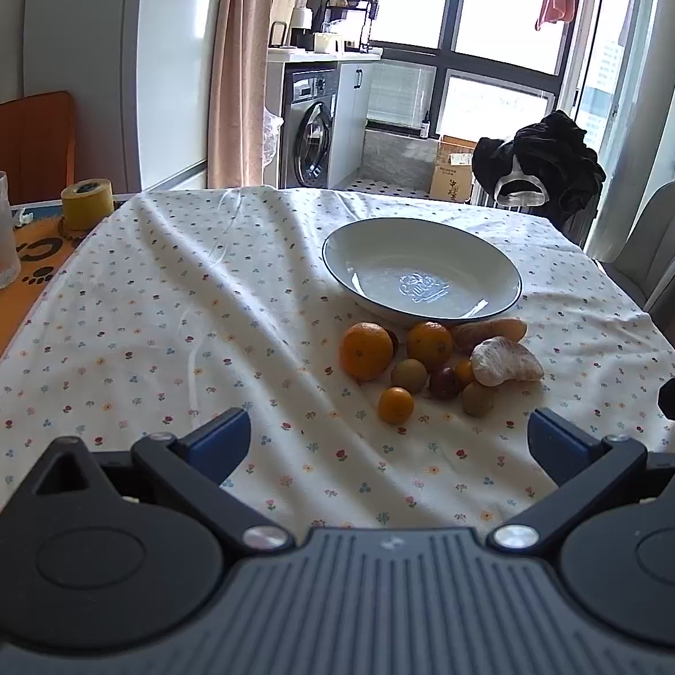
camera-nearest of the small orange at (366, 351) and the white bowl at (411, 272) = small orange
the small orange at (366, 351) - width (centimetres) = 4
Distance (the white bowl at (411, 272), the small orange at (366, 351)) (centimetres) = 17
